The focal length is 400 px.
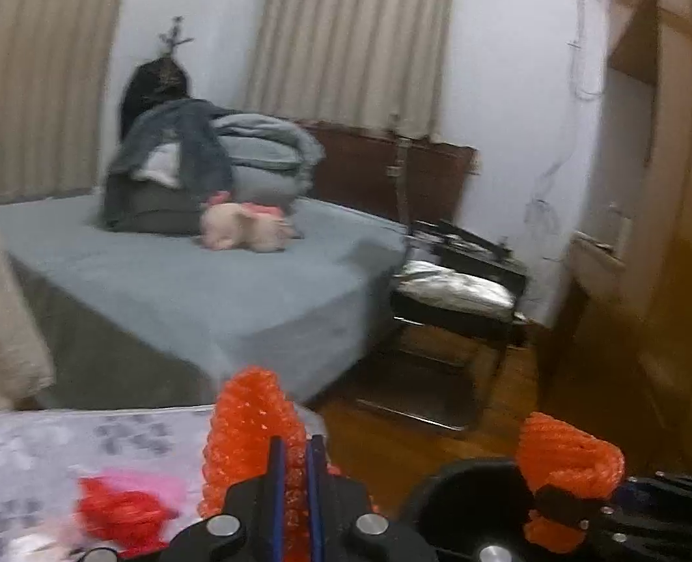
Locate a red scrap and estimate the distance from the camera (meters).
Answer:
[122,514], 0.243 meters

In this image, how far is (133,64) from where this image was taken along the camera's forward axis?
2282 mm

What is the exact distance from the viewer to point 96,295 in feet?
2.634

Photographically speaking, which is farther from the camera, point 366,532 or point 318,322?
point 318,322

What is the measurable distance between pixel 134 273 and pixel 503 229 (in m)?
2.128

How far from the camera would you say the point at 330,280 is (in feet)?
3.924

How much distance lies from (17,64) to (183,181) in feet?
5.285

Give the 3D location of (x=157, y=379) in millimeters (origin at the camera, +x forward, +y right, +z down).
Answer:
(696, -365, 186)

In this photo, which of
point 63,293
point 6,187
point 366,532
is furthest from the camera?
point 6,187

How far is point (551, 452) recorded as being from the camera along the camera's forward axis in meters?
0.200

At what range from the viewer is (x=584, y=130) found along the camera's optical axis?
2.059 m

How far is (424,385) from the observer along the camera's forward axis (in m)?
1.588

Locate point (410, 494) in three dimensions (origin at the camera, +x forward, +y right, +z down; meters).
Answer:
(0.373, 0.074, 0.220)

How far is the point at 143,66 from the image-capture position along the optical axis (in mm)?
2329

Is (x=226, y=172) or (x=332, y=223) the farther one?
(x=332, y=223)

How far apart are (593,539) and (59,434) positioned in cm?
48.2

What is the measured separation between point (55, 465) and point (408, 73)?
8.679 ft

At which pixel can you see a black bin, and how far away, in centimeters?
(457,488), 41.4 centimeters

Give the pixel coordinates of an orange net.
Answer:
[252, 416]

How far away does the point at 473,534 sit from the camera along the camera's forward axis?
0.421 meters
